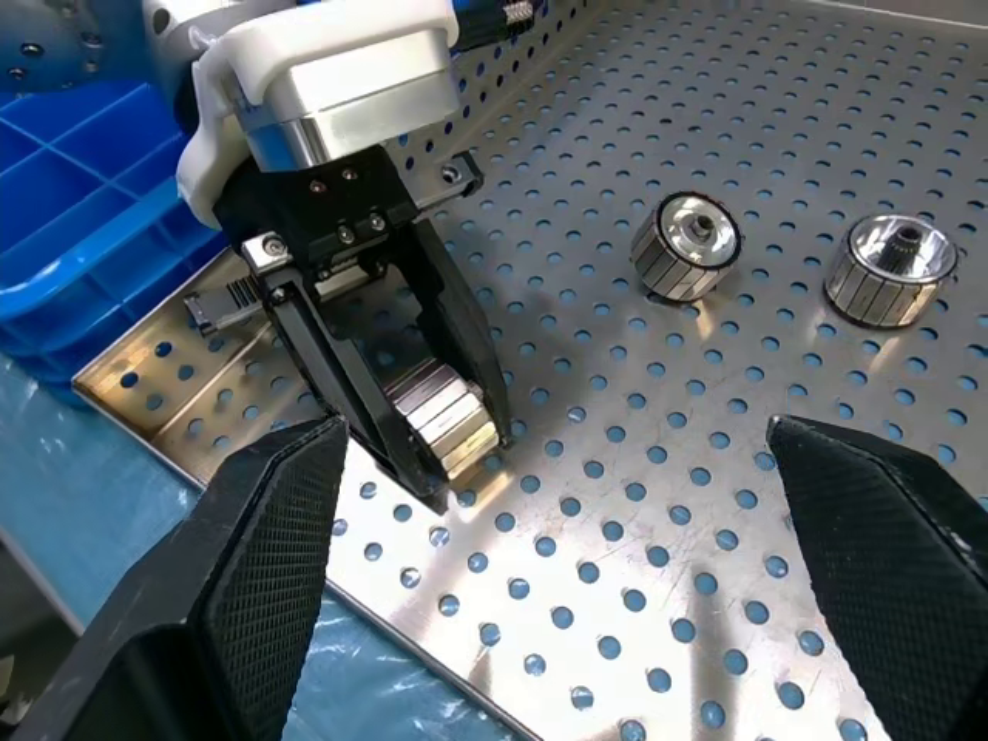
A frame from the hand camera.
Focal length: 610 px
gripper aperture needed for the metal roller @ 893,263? Approximately 35 millimeters.
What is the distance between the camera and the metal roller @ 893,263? Approximately 206 millimeters.
